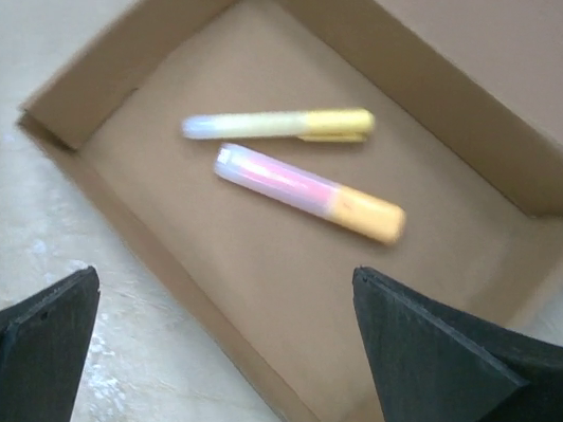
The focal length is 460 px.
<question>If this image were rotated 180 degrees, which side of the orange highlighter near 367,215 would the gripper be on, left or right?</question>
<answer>right</answer>
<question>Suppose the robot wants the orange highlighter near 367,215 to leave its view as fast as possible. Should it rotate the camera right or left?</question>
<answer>left</answer>
